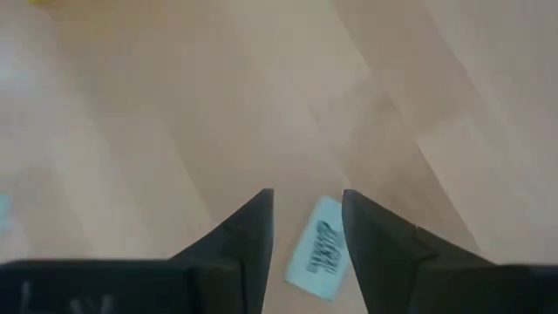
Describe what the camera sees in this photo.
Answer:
A dark two-fingered gripper reaches in from the bottom of a blurry view of a light wooden-looking surface. Between its fingertips is a small, flat, pale blue-green rectangle with darker markings. Bits of something pale teal and something yellow show at the left and top-left edges.
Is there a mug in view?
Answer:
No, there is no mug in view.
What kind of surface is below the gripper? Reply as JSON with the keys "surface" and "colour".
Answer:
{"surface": "wood-look surface", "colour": "light tan"}
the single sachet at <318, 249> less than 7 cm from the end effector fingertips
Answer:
no
